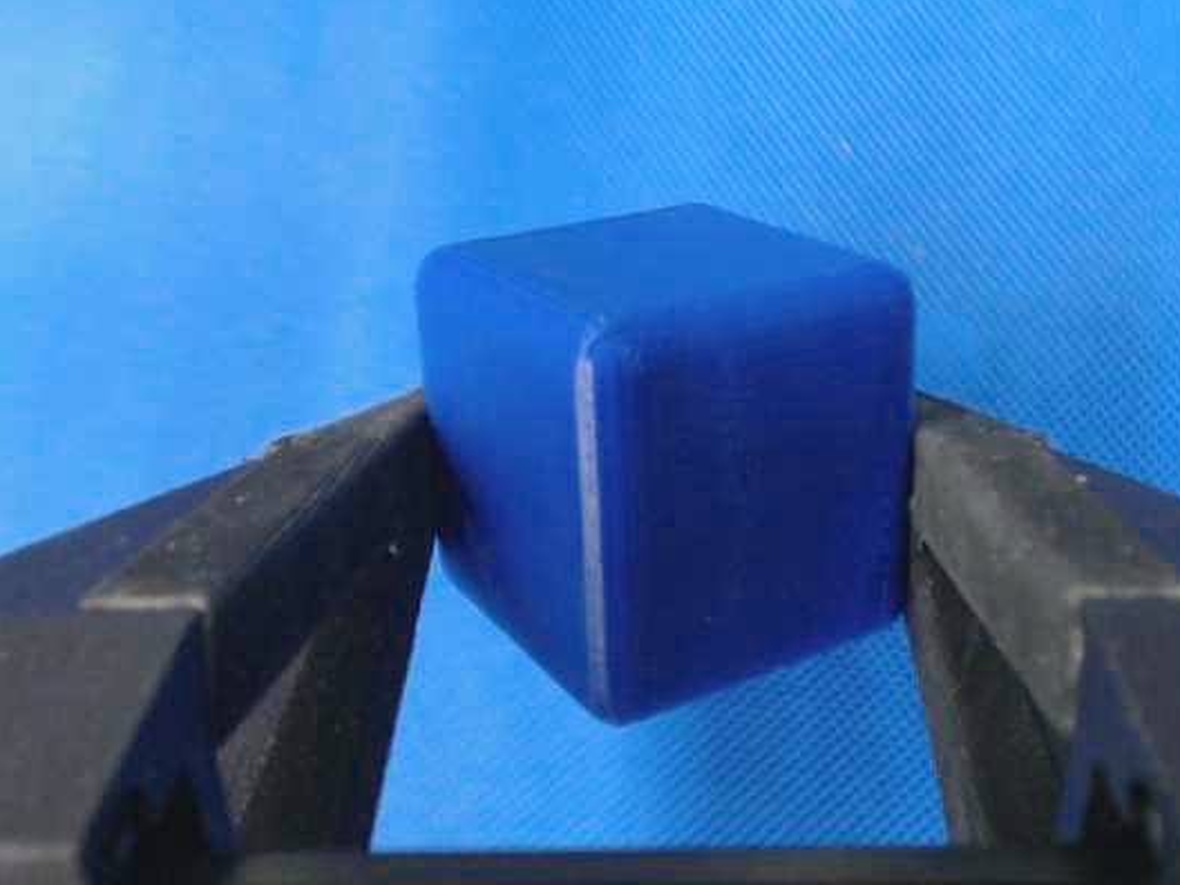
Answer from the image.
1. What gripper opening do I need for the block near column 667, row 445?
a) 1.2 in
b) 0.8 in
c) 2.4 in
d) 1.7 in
d)
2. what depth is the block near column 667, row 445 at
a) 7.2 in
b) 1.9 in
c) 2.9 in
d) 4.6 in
d)
